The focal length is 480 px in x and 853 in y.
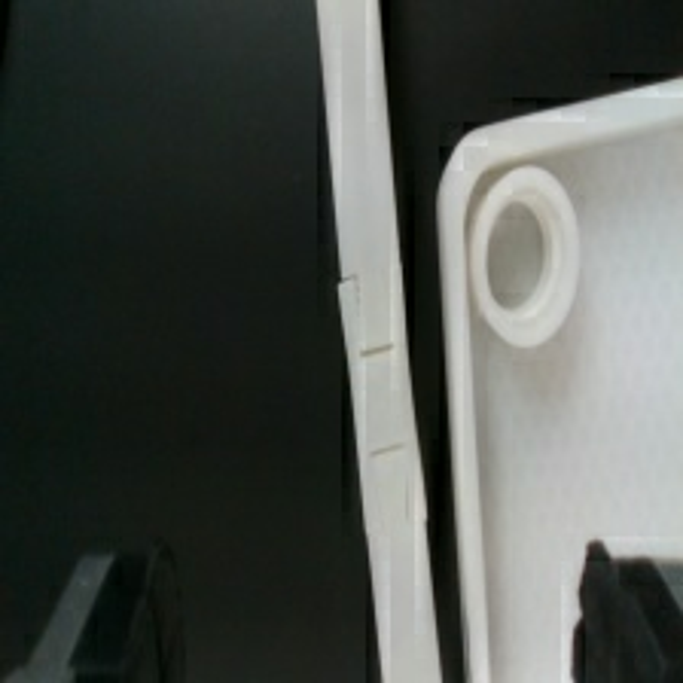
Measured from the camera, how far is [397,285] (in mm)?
166

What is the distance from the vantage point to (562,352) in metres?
0.184

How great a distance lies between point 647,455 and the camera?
0.183 m

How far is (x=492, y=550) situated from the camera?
191 millimetres

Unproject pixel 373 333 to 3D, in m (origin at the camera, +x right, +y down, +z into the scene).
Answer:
(0.009, 0.000, 0.167)

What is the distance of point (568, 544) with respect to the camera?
0.616 feet

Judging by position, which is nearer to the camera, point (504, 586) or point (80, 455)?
point (504, 586)

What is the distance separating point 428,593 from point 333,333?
0.221 ft

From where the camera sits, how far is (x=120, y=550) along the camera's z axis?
214mm

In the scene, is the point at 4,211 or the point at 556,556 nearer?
the point at 556,556

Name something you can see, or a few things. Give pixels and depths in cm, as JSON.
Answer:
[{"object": "thin white strip", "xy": [361, 306], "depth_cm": 16.7}, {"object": "round socket", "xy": [525, 251], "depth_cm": 18.3}]

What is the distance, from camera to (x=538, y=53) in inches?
7.20

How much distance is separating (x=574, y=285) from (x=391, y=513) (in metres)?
0.075

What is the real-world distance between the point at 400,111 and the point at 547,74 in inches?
2.17

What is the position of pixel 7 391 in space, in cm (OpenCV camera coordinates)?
(-15.2, 1.4, 21.7)

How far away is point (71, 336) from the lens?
21.2 cm

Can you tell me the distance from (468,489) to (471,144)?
0.067m
